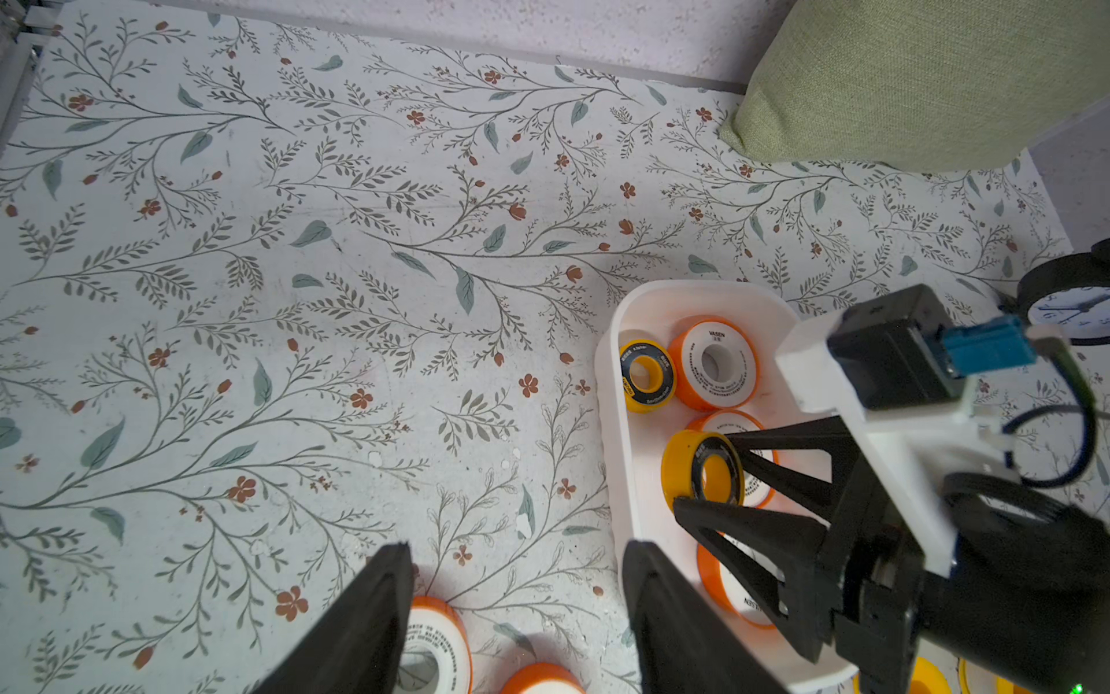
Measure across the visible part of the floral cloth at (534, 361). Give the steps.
Real span: about 48.3 cm
Opposite edges: (534, 64), (534, 660)
Apparent span = 660 - 64 = 596 px
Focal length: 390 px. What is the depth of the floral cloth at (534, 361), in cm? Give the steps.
Distance from the camera = focal length * real span / apparent span = 390 * 48.3 / 596 = 31.6 cm
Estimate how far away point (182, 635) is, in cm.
22.9
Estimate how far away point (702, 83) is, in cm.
45.0
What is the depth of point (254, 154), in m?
0.317
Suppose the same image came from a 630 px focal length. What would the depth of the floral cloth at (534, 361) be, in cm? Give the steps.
Distance from the camera = focal length * real span / apparent span = 630 * 48.3 / 596 = 51.1 cm
